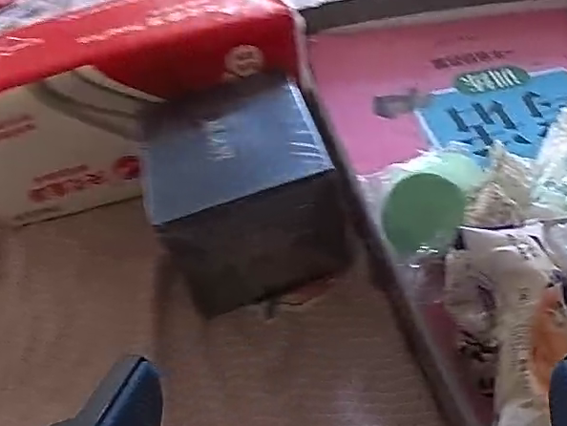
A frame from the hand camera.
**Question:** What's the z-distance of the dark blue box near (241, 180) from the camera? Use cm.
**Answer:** Maybe 22.5cm.

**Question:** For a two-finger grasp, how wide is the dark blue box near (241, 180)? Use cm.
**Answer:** That'd be about 7.4cm.

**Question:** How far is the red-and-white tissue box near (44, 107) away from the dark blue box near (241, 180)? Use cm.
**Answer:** Somewhere around 10.7cm.

